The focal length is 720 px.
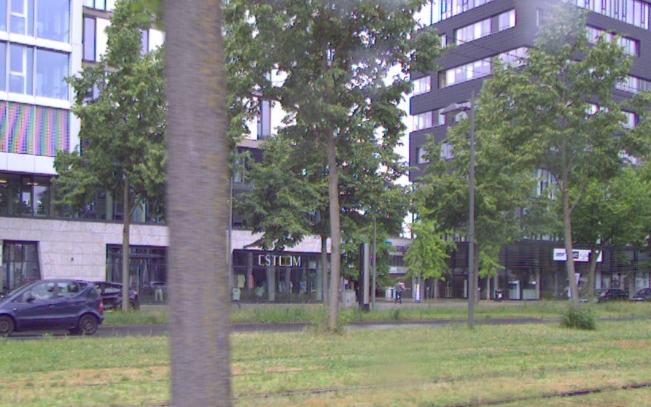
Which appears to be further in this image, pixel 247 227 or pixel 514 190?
pixel 514 190

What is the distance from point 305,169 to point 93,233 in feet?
47.1

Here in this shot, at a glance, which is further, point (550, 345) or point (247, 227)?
point (550, 345)

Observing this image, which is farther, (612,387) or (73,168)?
(73,168)

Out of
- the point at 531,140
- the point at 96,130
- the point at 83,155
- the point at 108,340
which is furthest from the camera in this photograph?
the point at 83,155

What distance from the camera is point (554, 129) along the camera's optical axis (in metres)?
23.2

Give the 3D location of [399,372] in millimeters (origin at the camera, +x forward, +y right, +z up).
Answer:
(10125, 997, -2256)

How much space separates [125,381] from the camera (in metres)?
8.42

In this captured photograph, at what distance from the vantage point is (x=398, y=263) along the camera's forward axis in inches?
2739

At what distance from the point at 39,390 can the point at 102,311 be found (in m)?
13.2

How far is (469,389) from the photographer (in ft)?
29.0

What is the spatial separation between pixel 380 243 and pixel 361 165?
93.5 ft

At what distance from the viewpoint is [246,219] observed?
8.18 ft

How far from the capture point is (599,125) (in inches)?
933

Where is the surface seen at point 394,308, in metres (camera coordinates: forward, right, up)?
(29.88, 2.73, -4.13)

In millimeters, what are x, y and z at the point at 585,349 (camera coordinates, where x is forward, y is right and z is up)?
(14197, 4741, -2648)

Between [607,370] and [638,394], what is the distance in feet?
6.93

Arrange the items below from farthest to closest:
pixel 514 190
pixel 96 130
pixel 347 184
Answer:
pixel 514 190, pixel 347 184, pixel 96 130

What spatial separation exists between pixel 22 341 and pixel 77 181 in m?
14.4

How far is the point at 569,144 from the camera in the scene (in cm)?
2428

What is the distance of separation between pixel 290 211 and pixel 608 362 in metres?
19.7

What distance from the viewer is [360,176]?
105 feet

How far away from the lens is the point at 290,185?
105 ft
